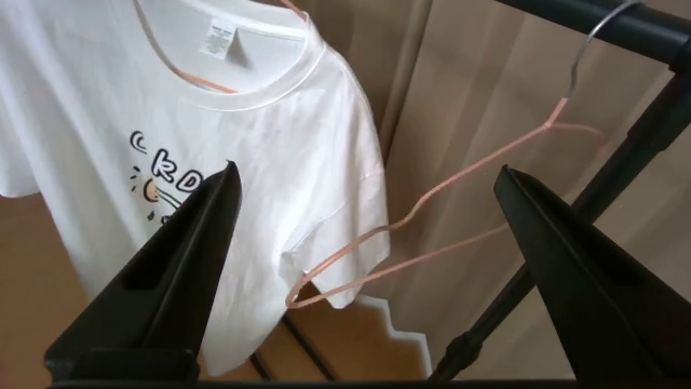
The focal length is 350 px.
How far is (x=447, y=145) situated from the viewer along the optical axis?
2.526ft

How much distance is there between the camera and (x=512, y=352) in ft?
3.33

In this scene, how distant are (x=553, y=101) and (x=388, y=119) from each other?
0.37 m

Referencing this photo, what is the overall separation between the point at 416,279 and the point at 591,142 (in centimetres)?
68.3

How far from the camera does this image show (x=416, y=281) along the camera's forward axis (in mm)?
1125

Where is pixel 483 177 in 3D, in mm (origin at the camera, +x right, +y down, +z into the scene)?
(302, -40, 748)

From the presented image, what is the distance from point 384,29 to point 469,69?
203 mm

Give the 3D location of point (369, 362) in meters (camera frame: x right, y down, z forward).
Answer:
(0.089, 0.550, 1.147)

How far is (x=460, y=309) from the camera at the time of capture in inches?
40.94

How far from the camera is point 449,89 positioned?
692 mm

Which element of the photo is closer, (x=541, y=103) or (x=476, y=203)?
(x=541, y=103)

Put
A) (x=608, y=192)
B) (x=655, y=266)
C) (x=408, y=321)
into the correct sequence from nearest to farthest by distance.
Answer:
(x=608, y=192) < (x=655, y=266) < (x=408, y=321)

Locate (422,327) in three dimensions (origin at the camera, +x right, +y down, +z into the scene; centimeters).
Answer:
(28.6, 47.1, 124.1)

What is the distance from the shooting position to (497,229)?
760mm

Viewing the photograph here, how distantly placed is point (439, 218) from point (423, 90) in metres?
0.34

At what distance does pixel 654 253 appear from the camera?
58.0cm

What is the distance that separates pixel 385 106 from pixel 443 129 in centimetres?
15.9

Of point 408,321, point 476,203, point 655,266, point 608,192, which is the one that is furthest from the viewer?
point 408,321

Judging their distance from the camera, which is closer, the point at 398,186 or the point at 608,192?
the point at 608,192

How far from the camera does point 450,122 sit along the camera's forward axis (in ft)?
2.40

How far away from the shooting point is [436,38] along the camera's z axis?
0.65 metres

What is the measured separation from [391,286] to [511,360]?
0.42m
